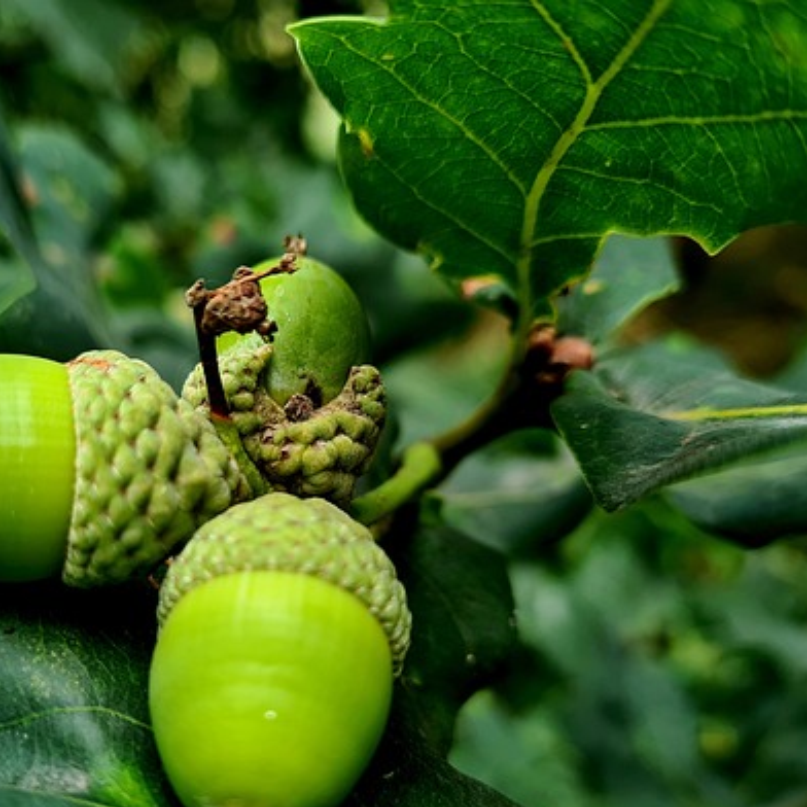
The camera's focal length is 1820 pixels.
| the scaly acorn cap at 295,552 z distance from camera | 12.1 centimetres |
